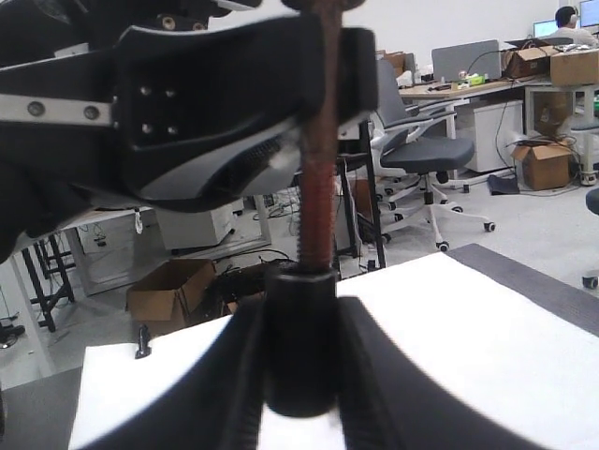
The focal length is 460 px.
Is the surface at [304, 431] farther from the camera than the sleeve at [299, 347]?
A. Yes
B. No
A.
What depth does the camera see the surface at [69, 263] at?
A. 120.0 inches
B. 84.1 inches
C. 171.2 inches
A.
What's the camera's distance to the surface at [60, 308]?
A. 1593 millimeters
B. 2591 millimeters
B.
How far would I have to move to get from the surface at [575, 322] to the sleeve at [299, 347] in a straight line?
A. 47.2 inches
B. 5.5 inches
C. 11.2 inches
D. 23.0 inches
D.
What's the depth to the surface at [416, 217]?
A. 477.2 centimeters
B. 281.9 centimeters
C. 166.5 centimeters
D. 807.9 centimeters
B.
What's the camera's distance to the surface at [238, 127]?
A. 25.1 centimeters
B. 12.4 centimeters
B.
